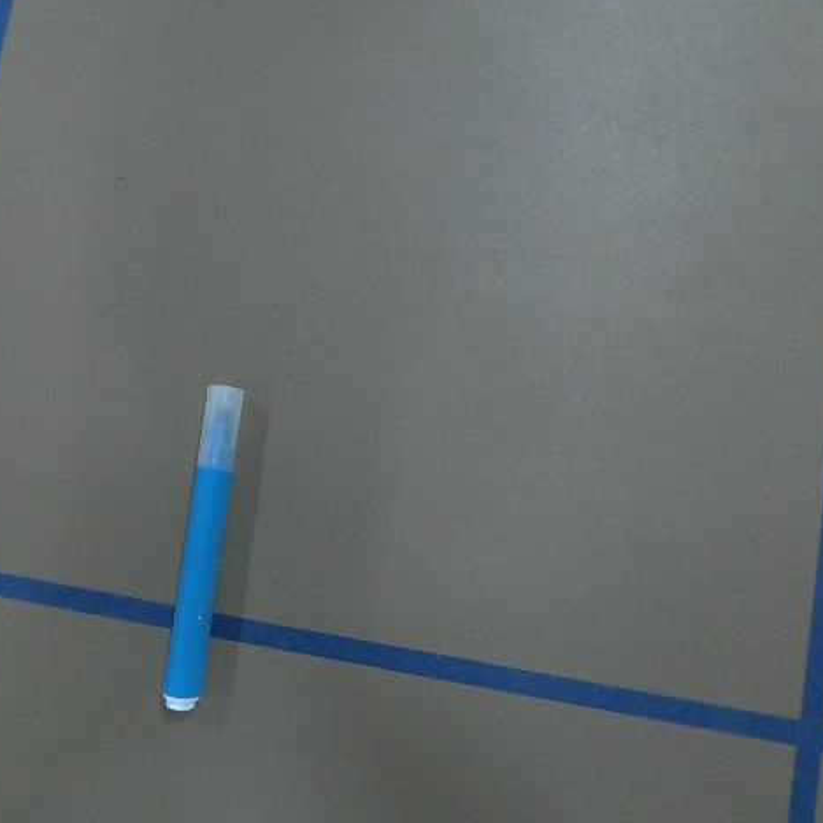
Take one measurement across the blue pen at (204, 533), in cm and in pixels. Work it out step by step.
Real size ~ 13.3 cm
Endpoints: (180, 709), (225, 386)
Apparent size = sqrt((225 - 180)**2 + (709 - 386)**2) = 326 px
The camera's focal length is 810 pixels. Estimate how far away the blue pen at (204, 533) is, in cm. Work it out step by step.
Depth = focal length * real size / apparent size = 810 * 13.3 / 326 = 33.0 cm
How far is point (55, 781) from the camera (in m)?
0.337
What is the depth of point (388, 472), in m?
0.345
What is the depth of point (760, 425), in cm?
33.8
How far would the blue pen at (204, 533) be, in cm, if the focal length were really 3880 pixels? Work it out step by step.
Depth = focal length * real size / apparent size = 3880 * 13.3 / 326 = 158.3 cm
